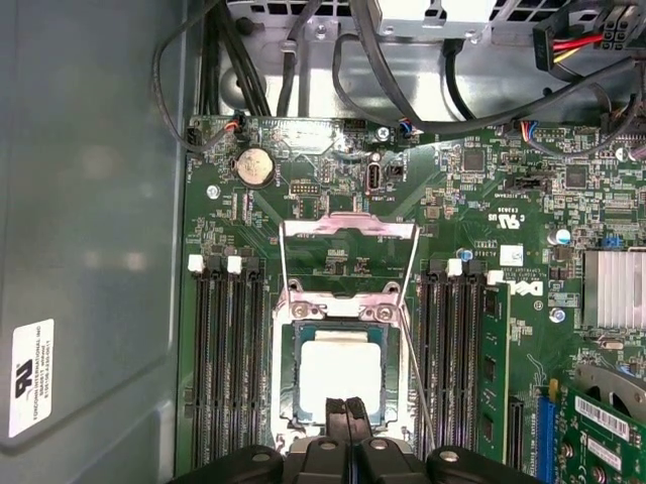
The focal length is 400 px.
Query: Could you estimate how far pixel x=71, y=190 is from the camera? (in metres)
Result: 0.129 meters.
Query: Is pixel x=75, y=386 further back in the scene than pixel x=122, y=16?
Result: No.
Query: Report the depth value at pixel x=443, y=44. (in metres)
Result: 0.237 meters.
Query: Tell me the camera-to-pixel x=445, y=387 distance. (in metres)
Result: 0.219 meters.
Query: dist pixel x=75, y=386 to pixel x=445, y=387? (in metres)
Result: 0.176 meters.
